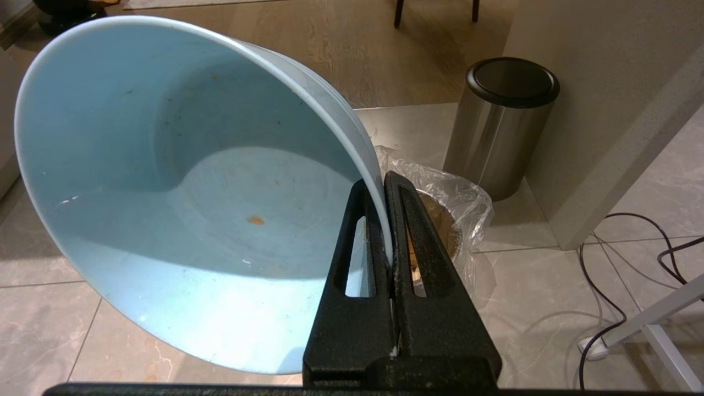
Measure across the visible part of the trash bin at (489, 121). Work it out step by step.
Actual span ≈ 19.7 cm
Endpoints: (458, 108), (536, 141)
Span in pixels = sqrt((536 - 458)^2 + (141 - 108)^2) = 85 px
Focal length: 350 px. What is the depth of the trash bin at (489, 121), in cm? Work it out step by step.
Depth = focal length * actual span / span in pixels = 350 * 19.7 / 85 = 81.1 cm
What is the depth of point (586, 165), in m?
0.75
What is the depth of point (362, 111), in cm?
123.7
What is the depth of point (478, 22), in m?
1.69
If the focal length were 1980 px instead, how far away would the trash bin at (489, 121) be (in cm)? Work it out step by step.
Depth = focal length * actual span / span in pixels = 1980 * 19.7 / 85 = 458.9 cm
